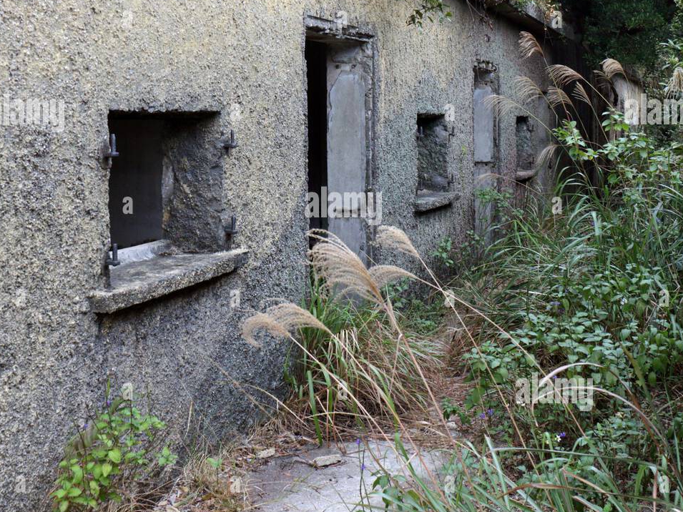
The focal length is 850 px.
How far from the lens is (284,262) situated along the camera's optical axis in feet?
14.8

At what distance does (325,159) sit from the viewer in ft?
23.4

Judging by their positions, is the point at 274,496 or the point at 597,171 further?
the point at 597,171

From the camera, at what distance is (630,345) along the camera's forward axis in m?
3.64

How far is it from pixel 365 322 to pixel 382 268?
1717 millimetres

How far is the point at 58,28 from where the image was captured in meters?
2.75

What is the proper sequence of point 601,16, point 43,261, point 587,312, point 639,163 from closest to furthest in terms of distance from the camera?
point 43,261 → point 587,312 → point 639,163 → point 601,16

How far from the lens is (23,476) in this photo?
8.79ft

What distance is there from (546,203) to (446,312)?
1.91 metres

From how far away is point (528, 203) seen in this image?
807cm

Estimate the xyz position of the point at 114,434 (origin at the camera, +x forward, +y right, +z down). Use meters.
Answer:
(2.98, -0.79, 0.62)

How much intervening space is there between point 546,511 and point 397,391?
166 centimetres

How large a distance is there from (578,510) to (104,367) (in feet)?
5.69

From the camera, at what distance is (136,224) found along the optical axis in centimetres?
451

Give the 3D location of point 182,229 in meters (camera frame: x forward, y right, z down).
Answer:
(3.95, -0.74, -0.12)

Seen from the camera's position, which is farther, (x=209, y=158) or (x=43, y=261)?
(x=209, y=158)

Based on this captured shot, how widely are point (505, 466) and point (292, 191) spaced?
1.83 meters

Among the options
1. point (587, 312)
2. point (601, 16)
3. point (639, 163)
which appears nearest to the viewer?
point (587, 312)

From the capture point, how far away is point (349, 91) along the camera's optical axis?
18.1ft

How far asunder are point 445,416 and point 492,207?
17.8 feet

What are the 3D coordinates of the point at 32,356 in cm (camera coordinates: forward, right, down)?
(272, -98, 32)

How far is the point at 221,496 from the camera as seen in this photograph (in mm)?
3393

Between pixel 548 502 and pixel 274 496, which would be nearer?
pixel 548 502
